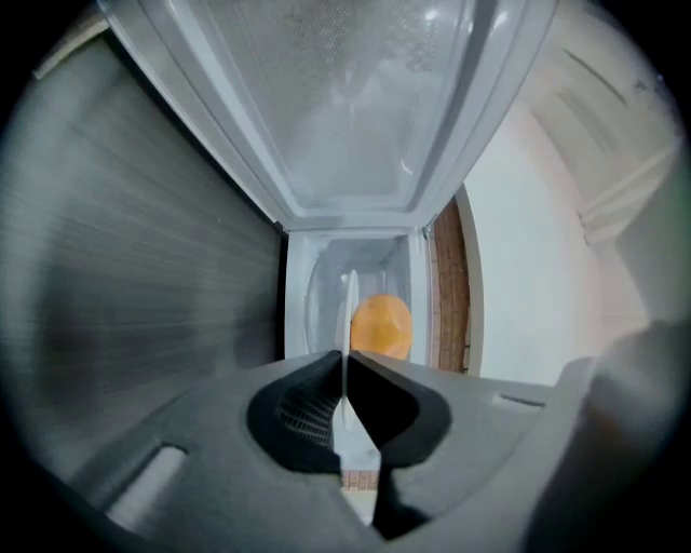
Q: What's the depth to the food at (379,326)?
[1] 19.9 centimetres [2] 14.0 centimetres [3] 28.4 centimetres [4] 9.8 centimetres
A: 2
Q: What's the depth to pixel (252,145)?
[1] 6.0 centimetres [2] 18.9 centimetres [3] 10.6 centimetres
A: 3
Q: What's the depth to pixel (323,186)?
[1] 12.3 centimetres [2] 17.9 centimetres
A: 2
Q: What's the depth to pixel (226,224)?
[1] 15.5 centimetres [2] 22.6 centimetres
A: 1
